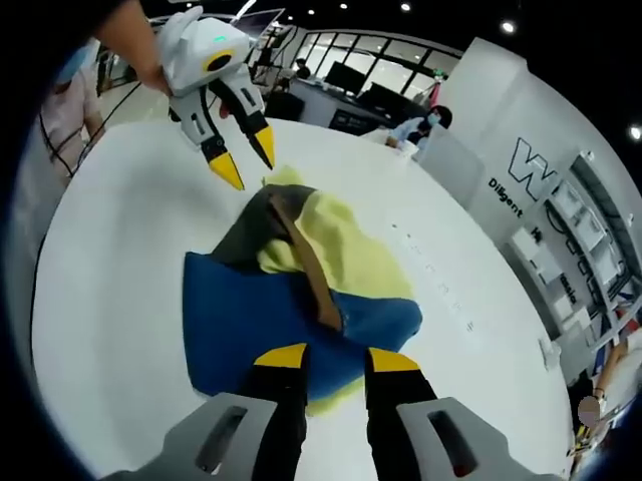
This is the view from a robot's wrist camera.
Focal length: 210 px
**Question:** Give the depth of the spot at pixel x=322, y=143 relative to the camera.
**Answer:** 52.1 centimetres.

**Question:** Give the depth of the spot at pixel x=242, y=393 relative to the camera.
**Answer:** 6.0 centimetres.

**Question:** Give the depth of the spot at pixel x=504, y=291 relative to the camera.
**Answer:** 45.5 centimetres.

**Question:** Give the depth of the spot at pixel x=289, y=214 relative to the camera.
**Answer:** 21.7 centimetres.

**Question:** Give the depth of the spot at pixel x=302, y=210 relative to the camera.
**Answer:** 22.5 centimetres.

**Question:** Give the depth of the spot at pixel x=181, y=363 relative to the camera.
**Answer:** 11.8 centimetres.

